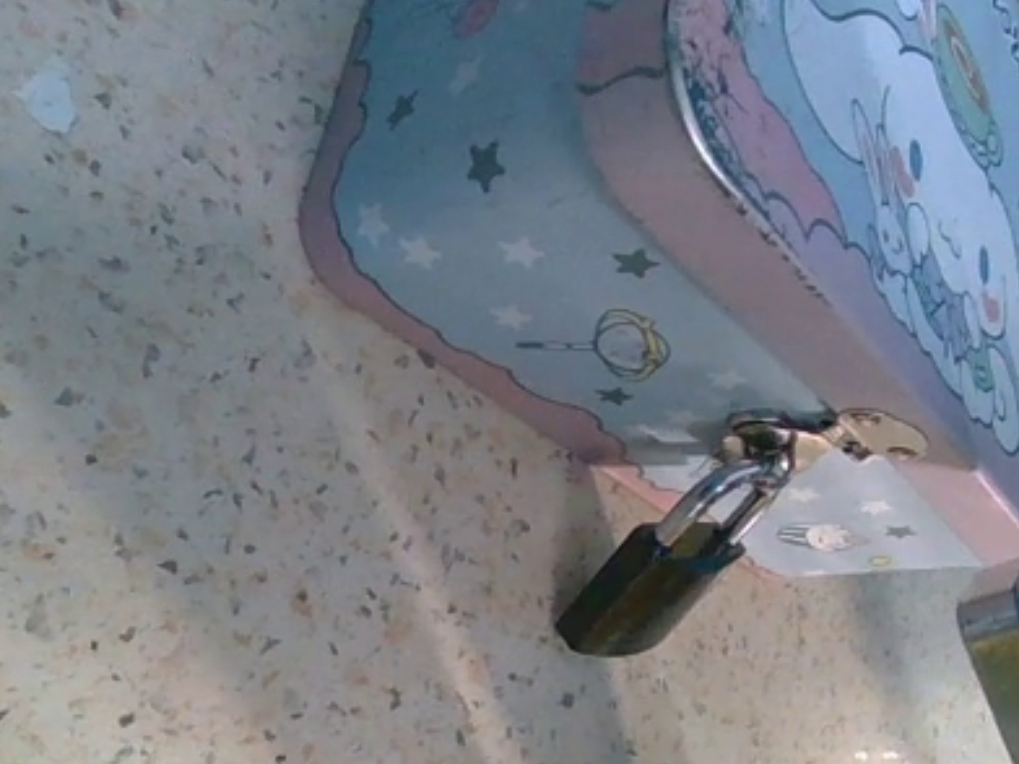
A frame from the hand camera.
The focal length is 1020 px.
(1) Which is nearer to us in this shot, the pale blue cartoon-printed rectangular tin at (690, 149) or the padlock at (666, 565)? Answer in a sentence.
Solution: Depth-wise, of the pale blue cartoon-printed rectangular tin at (690, 149) and the padlock at (666, 565), the nearer is the pale blue cartoon-printed rectangular tin.
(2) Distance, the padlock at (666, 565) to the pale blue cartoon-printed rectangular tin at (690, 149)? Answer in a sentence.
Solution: The distance separating the padlock at (666, 565) and the pale blue cartoon-printed rectangular tin at (690, 149) is roughly 8.9 centimetres.
